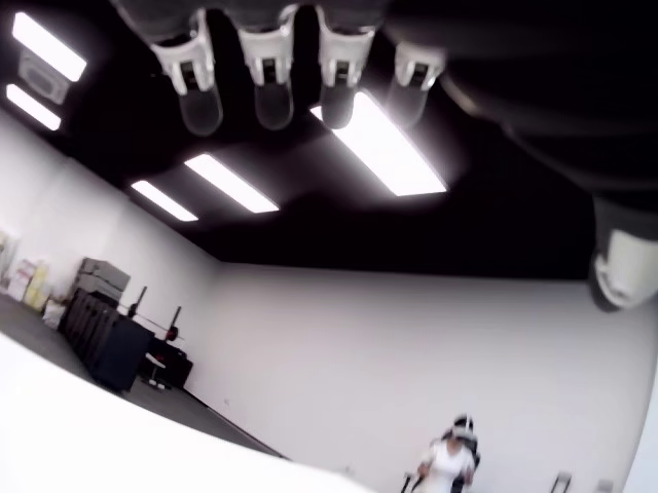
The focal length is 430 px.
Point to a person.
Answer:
[453, 461]

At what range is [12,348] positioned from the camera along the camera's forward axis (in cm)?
42.7
